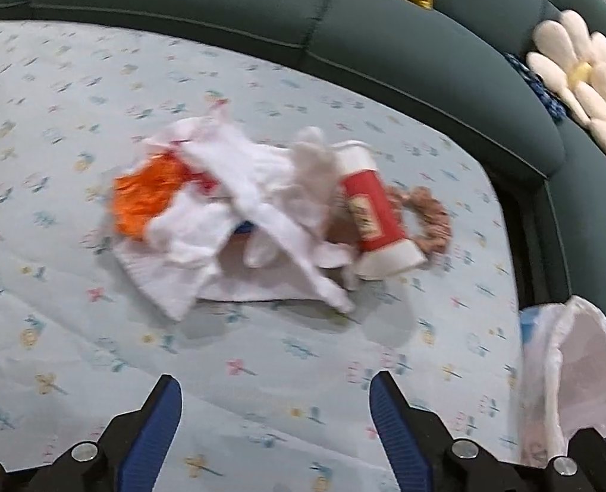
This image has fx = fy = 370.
> So how much further back is the surface at (x=468, y=105) than the surface at (x=267, y=387), then? No need to be exact.
I'd say 52 cm.
> Is it the orange crinkled wrapper at (x=144, y=196) or the surface at (x=227, y=20) that's farther from the camera?
The surface at (x=227, y=20) sits farther back.
> distance camera the surface at (x=279, y=374)
No need to be exact.
It's roughly 21 cm from the lens.
> Now find how far the orange crinkled wrapper at (x=144, y=196) is from the surface at (x=313, y=354). No need to be exact.
About 15 cm apart.
> what is distance of the surface at (x=468, y=379) to the camera
No need to be exact.
That's 25 cm.
> Can you see whether the surface at (x=313, y=354) or the surface at (x=113, y=478) is farther from the camera?
Probably the surface at (x=313, y=354).
> Compute the norm of the vector from the surface at (x=279, y=374) to the surface at (x=267, y=387). No need to be exact.
About 1 cm apart.
